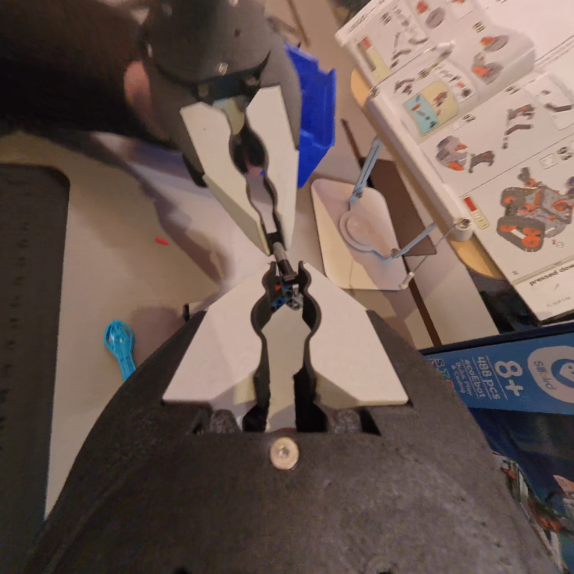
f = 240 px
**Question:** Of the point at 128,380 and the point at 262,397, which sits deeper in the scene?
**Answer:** point at 262,397

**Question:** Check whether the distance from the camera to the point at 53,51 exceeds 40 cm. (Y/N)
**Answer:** N.

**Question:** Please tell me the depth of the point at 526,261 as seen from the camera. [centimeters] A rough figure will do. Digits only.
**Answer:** 24

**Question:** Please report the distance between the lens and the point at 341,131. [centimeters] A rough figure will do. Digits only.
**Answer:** 56

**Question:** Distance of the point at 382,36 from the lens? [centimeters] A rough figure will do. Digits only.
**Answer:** 30

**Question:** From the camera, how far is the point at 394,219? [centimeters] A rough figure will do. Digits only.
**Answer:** 50

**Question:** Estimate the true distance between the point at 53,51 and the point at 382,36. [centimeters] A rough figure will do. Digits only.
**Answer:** 37

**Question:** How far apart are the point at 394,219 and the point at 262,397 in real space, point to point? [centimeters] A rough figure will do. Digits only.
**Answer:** 43

